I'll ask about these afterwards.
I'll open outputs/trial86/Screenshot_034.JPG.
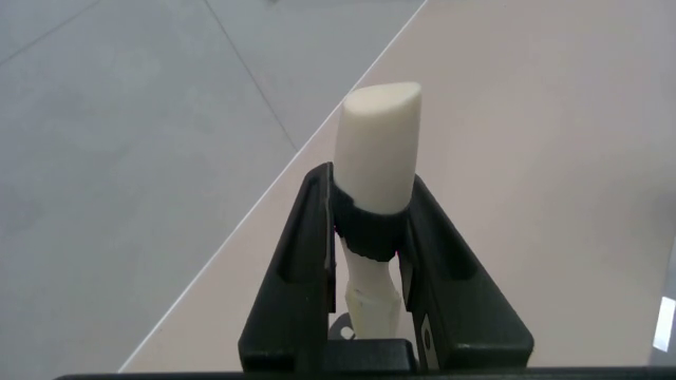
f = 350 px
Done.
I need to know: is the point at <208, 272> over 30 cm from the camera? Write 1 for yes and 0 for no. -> 1
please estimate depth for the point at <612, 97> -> 61.8 cm.
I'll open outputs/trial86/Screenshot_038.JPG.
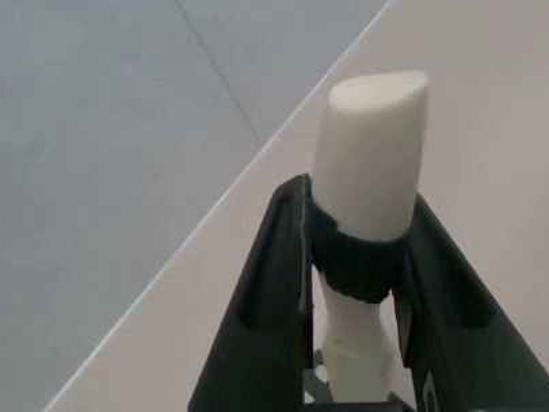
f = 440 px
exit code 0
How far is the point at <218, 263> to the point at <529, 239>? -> 42.1 cm.
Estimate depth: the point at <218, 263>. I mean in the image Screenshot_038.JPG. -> 66.1 cm.
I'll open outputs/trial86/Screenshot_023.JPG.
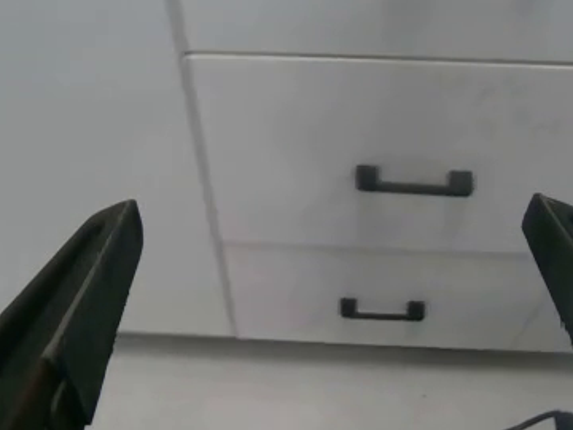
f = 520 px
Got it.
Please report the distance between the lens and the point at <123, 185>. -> 47.3 cm.
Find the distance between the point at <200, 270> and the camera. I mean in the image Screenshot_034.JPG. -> 63.3 cm.
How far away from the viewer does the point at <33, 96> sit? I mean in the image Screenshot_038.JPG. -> 49.1 cm.
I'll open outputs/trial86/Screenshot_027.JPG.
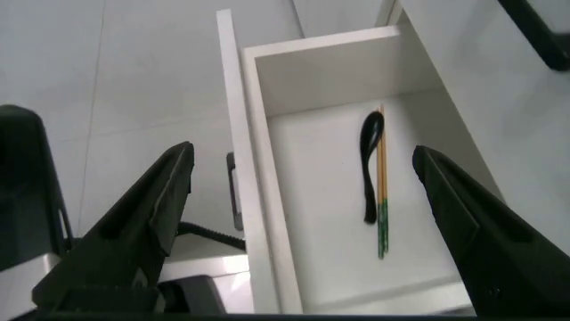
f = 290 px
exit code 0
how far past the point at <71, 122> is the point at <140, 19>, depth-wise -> 17.6 cm.
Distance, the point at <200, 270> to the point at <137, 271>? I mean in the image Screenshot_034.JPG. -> 11.3 cm.
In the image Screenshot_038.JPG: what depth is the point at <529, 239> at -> 49.5 cm.
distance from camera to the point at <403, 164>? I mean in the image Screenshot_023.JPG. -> 44.4 cm.
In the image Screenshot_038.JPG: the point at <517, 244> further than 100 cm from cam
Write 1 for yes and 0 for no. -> 0
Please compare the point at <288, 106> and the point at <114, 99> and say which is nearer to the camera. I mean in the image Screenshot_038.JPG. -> The point at <114, 99>.
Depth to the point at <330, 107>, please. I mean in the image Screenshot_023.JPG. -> 40.3 cm.
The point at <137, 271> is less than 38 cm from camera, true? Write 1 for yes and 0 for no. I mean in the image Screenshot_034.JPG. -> 0
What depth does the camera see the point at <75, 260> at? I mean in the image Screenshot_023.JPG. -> 10.5 cm.
